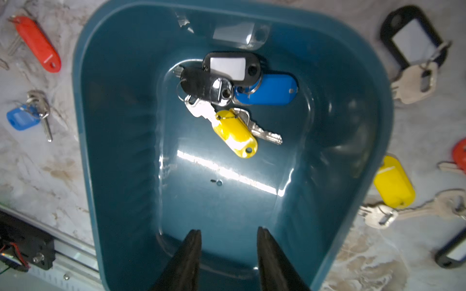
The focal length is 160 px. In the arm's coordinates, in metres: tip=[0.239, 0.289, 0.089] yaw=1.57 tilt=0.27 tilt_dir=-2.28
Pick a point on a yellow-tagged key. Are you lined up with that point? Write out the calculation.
Yellow-tagged key: at (230, 128)
Spot straight below the gripper: (245, 179)
Error right in the image ~ -0.013 m
Error up in the image ~ 0.049 m
Image right, in the arm's axes = (cos(yaw), sin(yaw)) = (cos(1.57), sin(1.57)) = (0.001, 1.000)
Image up, in the arm's axes = (-sin(yaw), cos(yaw)) = (-1.000, 0.001)
Move = error right * image right + error up * image up = -0.013 * (0.001, 1.000) + 0.049 * (-1.000, 0.001) = (-0.049, -0.013) m
Goal = tip + move = (0.239, 0.289) + (-0.049, -0.013) = (0.190, 0.276) m
Distance to move = sqrt((-0.049)**2 + (-0.013)**2) = 0.051 m
Lined up (within 0.02 m)? 0.051 >= 0.02, so no
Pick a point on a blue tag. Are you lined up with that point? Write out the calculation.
Blue tag: at (277, 90)
Spot straight below the gripper: (245, 179)
Error right in the image ~ 0.024 m
Error up in the image ~ 0.078 m
Image right, in the arm's axes = (cos(yaw), sin(yaw)) = (cos(1.57), sin(1.57)) = (0.001, 1.000)
Image up, in the arm's axes = (-sin(yaw), cos(yaw)) = (-1.000, 0.001)
Move = error right * image right + error up * image up = 0.024 * (0.001, 1.000) + 0.078 * (-1.000, 0.001) = (-0.078, 0.024) m
Goal = tip + move = (0.239, 0.289) + (-0.078, 0.024) = (0.161, 0.313) m
Distance to move = sqrt((-0.078)**2 + 0.024**2) = 0.082 m
Lined up (within 0.02 m)? 0.082 >= 0.02, so no
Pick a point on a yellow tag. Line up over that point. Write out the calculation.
Yellow tag: at (392, 183)
Spot straight below the gripper: (245, 179)
Error right in the image ~ 0.124 m
Error up in the image ~ 0.009 m (measured in the arm's xy plane; from this camera angle, the point appears below the landing spot)
Image right, in the arm's axes = (cos(yaw), sin(yaw)) = (cos(1.57), sin(1.57)) = (0.001, 1.000)
Image up, in the arm's axes = (-sin(yaw), cos(yaw)) = (-1.000, 0.001)
Move = error right * image right + error up * image up = 0.124 * (0.001, 1.000) + 0.009 * (-1.000, 0.001) = (-0.009, 0.124) m
Goal = tip + move = (0.239, 0.289) + (-0.009, 0.124) = (0.230, 0.413) m
Distance to move = sqrt((-0.009)**2 + 0.124**2) = 0.124 m
Lined up to begin with (within 0.02 m)? 0.124 >= 0.02, so no
